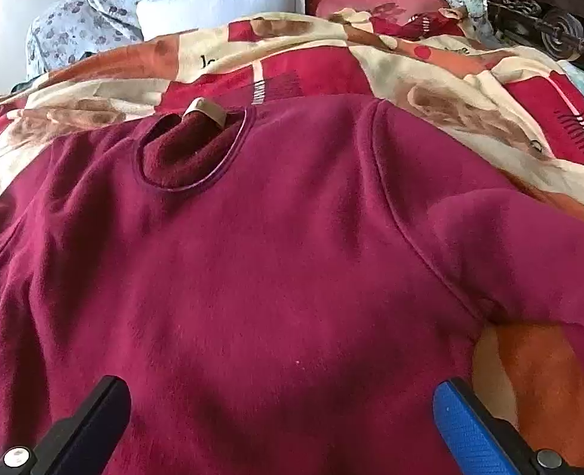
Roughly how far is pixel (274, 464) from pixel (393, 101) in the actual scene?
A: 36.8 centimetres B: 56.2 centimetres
A
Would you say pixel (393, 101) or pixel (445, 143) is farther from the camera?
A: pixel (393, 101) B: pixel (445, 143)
A
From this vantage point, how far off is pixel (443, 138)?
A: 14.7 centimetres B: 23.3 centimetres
B
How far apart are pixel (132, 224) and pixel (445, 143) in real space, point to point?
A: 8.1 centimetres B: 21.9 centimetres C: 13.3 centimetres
B
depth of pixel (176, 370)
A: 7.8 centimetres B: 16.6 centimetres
B
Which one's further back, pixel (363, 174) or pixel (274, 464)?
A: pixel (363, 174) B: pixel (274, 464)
A
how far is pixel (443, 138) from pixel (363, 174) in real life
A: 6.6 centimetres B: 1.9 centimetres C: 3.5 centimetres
A
